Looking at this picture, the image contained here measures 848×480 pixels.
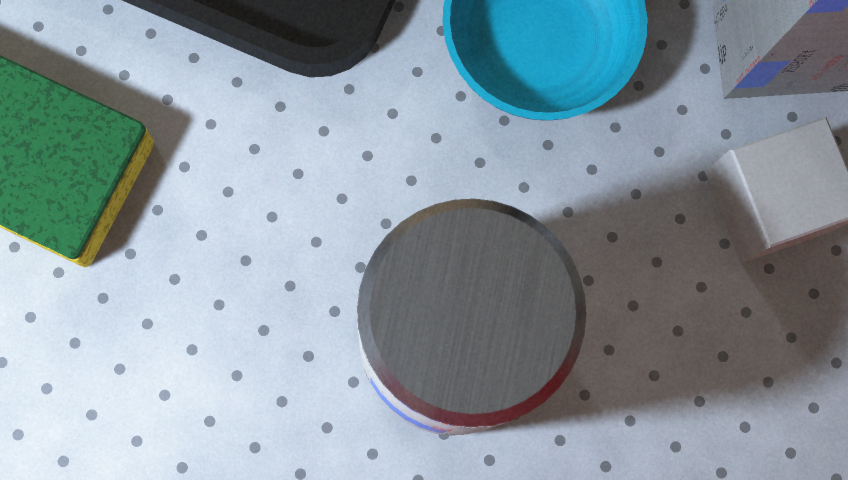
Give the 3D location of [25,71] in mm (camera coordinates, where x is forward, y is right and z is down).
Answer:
(512, -155, -66)

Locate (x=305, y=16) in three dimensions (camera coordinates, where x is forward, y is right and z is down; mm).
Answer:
(546, -49, -93)

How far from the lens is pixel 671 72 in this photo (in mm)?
551

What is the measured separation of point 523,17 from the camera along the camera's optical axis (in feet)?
1.798

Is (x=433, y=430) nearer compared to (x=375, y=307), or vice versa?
(x=375, y=307)

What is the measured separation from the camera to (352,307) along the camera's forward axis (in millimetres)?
529

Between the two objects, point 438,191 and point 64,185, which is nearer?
point 64,185

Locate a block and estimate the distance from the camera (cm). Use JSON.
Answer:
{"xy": [781, 189], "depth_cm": 50.2}

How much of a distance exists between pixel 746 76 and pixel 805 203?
2.21 inches

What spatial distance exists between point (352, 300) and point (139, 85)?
0.410ft

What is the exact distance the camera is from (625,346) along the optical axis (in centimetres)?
53.0

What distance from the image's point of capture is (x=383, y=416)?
0.522 m

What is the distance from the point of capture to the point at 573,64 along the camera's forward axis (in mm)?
545

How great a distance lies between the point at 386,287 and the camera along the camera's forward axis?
0.420 meters

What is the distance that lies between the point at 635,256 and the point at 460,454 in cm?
10.7

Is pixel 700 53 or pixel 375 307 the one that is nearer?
pixel 375 307

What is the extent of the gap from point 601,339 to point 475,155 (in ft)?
0.298

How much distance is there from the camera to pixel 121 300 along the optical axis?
20.69 inches
